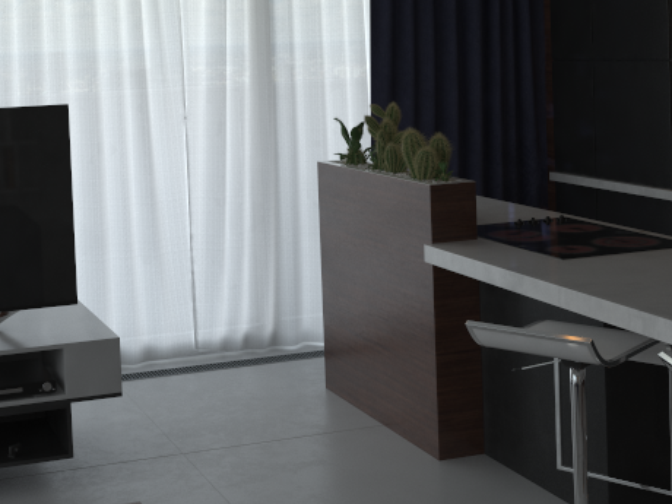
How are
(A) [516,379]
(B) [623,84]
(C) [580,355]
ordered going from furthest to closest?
1. (B) [623,84]
2. (A) [516,379]
3. (C) [580,355]

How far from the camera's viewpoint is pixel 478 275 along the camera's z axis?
4.17 metres

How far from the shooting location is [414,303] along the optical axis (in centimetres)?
470

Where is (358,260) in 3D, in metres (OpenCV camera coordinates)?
(0.09, 0.03, 5.12)

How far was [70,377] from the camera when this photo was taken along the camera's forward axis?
170 inches

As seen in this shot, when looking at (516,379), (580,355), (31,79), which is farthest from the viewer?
(31,79)

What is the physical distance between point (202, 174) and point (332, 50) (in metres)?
0.88

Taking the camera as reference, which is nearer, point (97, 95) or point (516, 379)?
point (516, 379)

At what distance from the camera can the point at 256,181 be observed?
6.12 m

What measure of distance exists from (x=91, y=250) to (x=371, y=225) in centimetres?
152

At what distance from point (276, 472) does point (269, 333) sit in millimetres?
1741

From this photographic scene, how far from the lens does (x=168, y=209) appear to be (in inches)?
235

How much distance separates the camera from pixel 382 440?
488 cm

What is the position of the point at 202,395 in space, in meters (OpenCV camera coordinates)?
(-0.57, 0.60, 5.51)

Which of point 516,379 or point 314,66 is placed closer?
point 516,379

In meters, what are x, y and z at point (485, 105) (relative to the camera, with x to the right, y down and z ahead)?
(0.75, -0.73, 6.51)

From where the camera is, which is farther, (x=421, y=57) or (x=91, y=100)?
(x=421, y=57)

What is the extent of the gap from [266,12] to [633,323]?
3033 mm

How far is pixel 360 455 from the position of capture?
4723 millimetres

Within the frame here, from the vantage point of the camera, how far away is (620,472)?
4.03m

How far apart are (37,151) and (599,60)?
9.61 feet

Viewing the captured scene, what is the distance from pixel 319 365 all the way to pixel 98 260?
1.11 meters

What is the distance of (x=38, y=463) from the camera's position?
4.67 metres
